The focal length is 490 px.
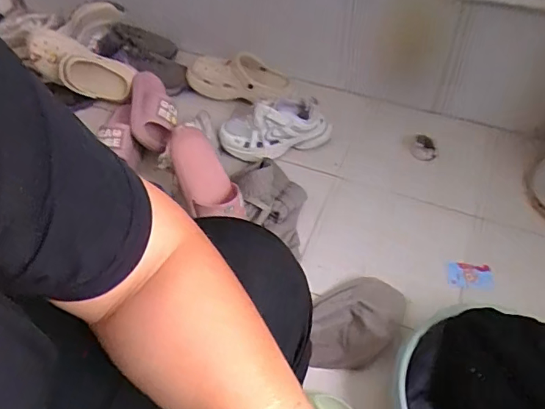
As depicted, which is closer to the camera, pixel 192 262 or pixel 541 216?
pixel 192 262

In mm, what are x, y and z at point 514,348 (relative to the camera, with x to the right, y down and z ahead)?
(326, 194, 660)

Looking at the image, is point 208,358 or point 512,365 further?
point 512,365

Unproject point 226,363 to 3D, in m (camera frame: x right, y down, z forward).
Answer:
(-0.027, 0.094, 0.291)

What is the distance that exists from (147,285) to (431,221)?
84.0 centimetres

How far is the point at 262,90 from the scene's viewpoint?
124.6 cm

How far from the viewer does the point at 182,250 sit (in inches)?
12.39

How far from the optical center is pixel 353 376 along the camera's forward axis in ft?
2.65

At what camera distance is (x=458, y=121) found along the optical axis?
1.25m

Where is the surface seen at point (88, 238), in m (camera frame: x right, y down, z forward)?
(-0.101, 0.019, 0.271)

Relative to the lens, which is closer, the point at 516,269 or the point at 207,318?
the point at 207,318

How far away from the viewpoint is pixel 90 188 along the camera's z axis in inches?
10.45

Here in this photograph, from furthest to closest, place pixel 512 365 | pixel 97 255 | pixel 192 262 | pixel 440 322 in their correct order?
pixel 440 322 > pixel 512 365 > pixel 192 262 > pixel 97 255

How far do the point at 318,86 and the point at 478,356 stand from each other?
3.018 ft

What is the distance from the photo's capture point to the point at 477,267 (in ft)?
3.14

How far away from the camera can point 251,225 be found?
0.42 metres

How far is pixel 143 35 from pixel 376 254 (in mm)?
938

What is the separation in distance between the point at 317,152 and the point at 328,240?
205 mm

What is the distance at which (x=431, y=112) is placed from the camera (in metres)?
1.24

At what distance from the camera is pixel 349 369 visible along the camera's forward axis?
0.81 meters

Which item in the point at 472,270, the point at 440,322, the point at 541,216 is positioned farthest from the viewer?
the point at 541,216

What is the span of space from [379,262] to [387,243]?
1.94 inches

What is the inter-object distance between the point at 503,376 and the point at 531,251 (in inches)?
17.84
